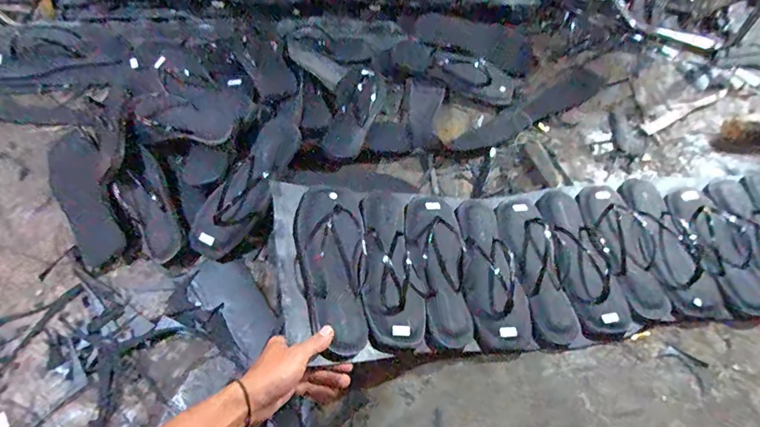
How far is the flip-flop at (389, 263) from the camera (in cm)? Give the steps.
Endpoints: (371, 193), (403, 350)
Physical size: about 23.9 cm
Apparent size = sqrt((403 - 371)^2 + (350 - 193)^2) = 160 px
Focal length: about 430 px
Depth = focal length * physical size / apparent size = 430 * 23.9 / 160 = 64.2 cm
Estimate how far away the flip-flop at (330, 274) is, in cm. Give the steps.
Endpoints: (326, 186), (334, 361)
Physical size: about 24.5 cm
Apparent size = sqrt((334 - 326)^2 + (361 - 186)^2) = 175 px
Depth = focal length * physical size / apparent size = 430 * 24.5 / 175 = 60.2 cm
